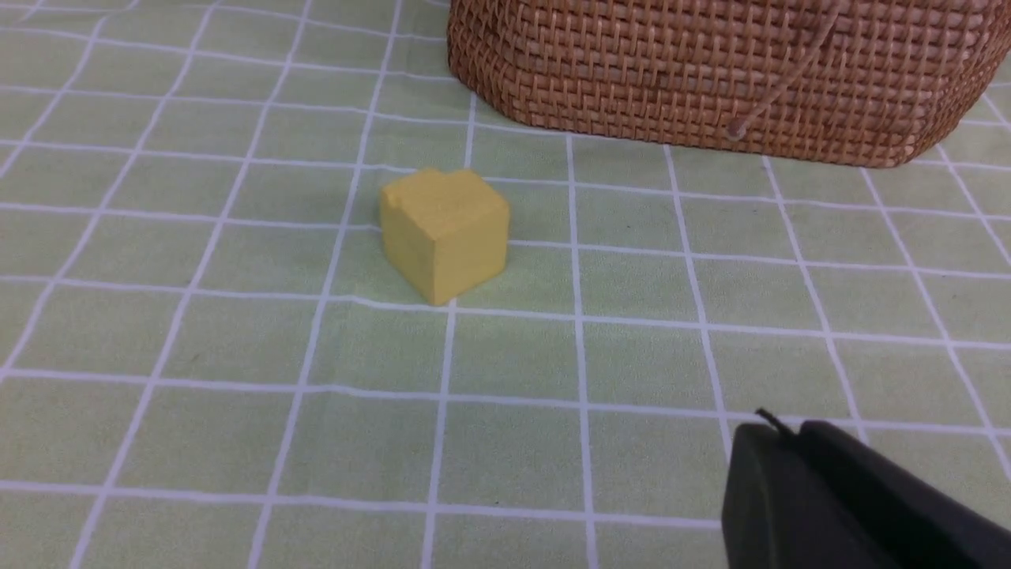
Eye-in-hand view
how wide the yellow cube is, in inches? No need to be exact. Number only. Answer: 2
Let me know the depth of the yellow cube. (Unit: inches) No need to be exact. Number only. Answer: 9
